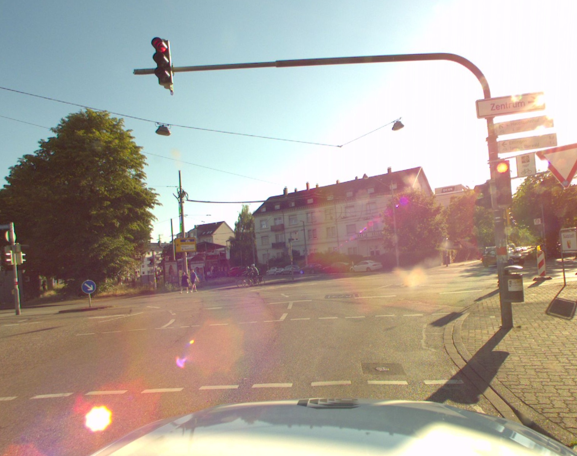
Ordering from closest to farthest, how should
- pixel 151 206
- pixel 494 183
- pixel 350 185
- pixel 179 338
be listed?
1. pixel 494 183
2. pixel 179 338
3. pixel 151 206
4. pixel 350 185

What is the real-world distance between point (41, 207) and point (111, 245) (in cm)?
556

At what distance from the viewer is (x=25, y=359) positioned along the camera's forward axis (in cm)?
739

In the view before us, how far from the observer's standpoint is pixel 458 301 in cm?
1032

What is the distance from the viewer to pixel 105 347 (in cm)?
766

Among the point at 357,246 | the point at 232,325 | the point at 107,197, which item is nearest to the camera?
the point at 232,325

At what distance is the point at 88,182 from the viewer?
32383 millimetres

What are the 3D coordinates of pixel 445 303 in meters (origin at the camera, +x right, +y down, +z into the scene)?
(4.58, 2.18, 10.22)

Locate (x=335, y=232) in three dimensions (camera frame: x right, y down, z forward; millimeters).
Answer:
(9486, 1093, 71999)

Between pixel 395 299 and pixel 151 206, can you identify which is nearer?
pixel 395 299

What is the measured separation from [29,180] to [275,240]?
52946mm

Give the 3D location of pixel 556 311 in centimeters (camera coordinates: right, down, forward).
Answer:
(575, 175, 728)

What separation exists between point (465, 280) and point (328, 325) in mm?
11465

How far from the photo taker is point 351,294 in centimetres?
1416

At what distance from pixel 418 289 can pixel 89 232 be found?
28.1 m

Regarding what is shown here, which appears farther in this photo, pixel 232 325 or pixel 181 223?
pixel 181 223

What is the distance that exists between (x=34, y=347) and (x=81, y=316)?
6274mm

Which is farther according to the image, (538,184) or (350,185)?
(350,185)

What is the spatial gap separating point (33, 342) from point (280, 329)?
6.26 metres

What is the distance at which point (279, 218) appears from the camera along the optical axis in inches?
3164

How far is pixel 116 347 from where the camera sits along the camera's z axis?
7.78m

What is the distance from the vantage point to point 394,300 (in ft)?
37.7

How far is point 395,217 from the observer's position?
156 ft
